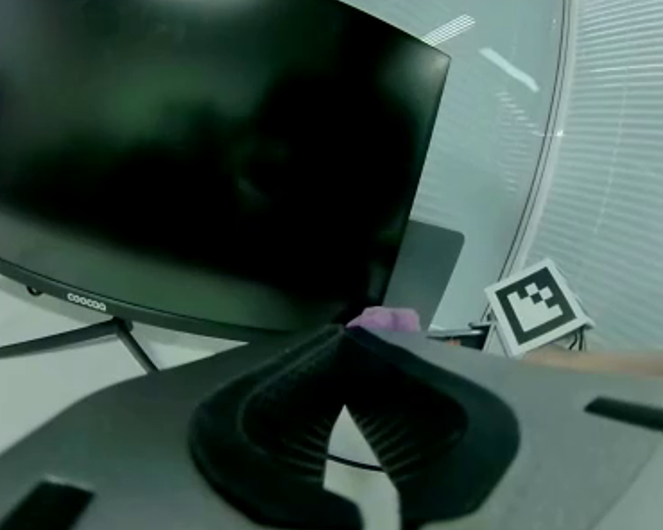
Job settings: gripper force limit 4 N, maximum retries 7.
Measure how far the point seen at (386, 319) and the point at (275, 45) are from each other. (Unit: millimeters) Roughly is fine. 299
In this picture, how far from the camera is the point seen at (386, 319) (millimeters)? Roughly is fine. 296
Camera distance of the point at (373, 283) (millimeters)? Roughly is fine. 310
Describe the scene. A large dark monitor stands on a white surface, tilted in the view, with glass and window blinds behind it. A square black-and-white marker is on the right, and a purple object peeks out near the middle. The dark gripper fills the lower part of the photo.
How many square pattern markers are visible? Just one.
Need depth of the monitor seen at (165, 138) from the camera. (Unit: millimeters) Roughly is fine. 201
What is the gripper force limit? 4 N
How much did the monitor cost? The photo can't show what the monitor cost.
